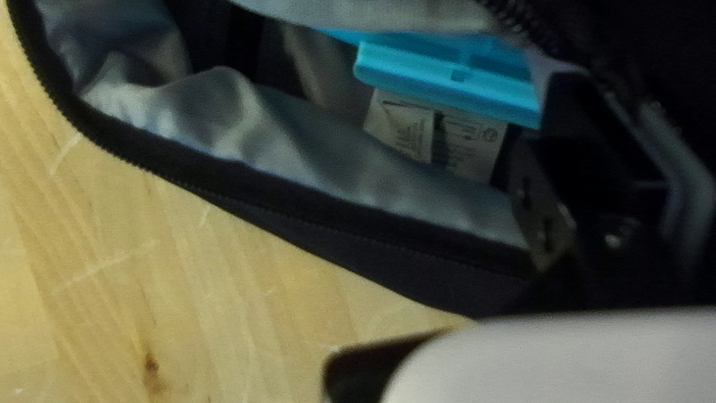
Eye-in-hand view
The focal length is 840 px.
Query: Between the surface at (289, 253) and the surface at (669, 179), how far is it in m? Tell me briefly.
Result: Best guess: 0.203 m.
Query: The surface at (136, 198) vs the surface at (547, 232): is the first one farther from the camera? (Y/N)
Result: Y
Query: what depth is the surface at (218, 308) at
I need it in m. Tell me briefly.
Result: Estimated at 0.325 m.
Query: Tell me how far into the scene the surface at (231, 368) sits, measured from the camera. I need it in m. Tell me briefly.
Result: About 0.328 m.
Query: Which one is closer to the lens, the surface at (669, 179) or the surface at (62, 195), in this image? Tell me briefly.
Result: The surface at (669, 179), I think.
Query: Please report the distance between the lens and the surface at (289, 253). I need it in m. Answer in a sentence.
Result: The camera is 0.324 m from the surface at (289, 253).
